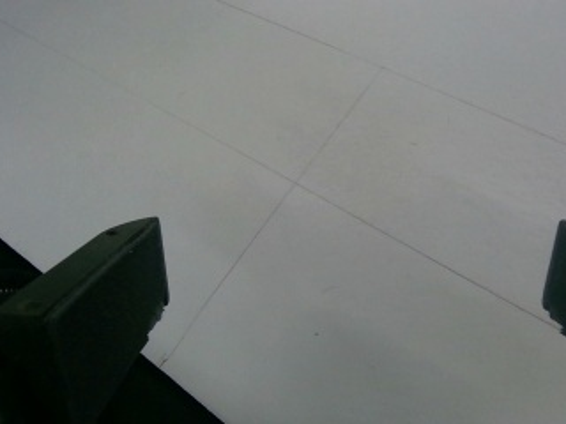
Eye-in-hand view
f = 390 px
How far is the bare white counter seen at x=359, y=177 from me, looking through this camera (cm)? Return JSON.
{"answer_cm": 20.3}

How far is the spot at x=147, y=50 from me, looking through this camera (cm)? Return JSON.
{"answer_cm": 26.5}

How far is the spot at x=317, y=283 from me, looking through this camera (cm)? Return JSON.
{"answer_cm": 18.4}

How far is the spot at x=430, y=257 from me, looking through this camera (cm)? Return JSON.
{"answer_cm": 18.0}

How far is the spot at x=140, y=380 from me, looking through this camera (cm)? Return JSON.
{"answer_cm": 17.9}

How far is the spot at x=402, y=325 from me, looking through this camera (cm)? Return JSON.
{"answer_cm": 17.0}

